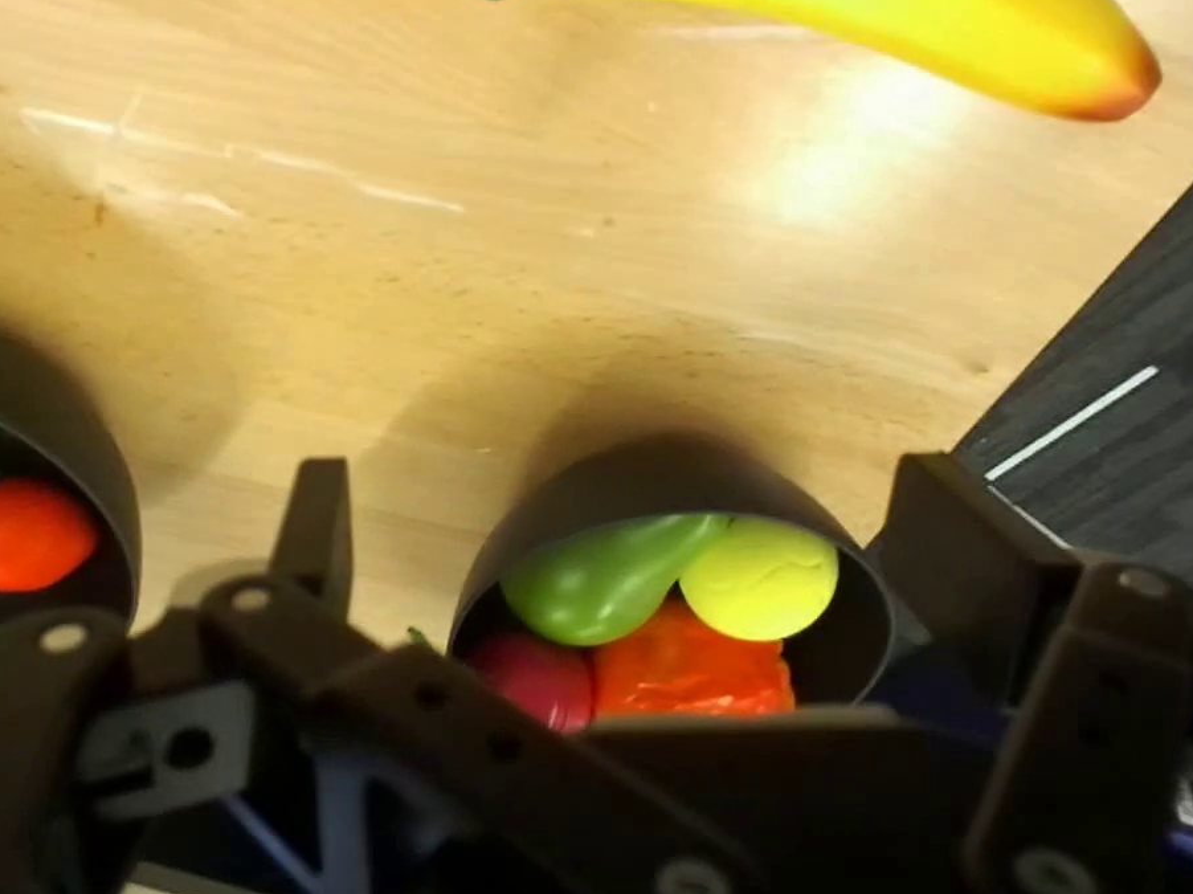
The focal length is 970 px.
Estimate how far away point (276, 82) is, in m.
0.29
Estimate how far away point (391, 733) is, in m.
0.08
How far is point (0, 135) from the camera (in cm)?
30.0
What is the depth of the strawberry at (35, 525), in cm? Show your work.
Actual span ~ 4.4 cm
Endpoints: (35, 480), (35, 592)
Span in pixels = 592 - 480 = 112 px
Distance from the camera = focal length * actual span / span in pixels = 970 * 4.4 / 112 = 38.1 cm
